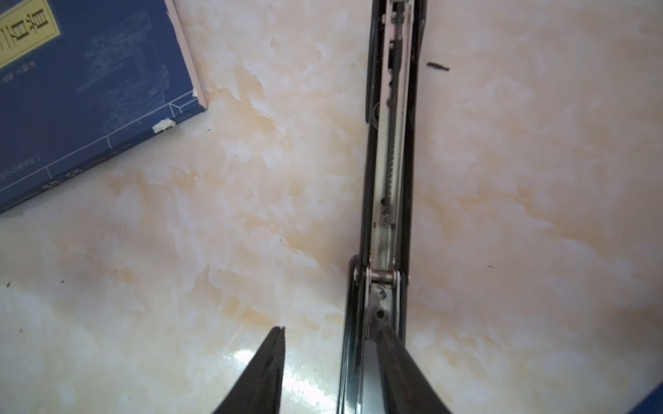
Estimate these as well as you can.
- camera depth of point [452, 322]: 13 cm
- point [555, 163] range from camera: 13 cm
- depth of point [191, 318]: 15 cm
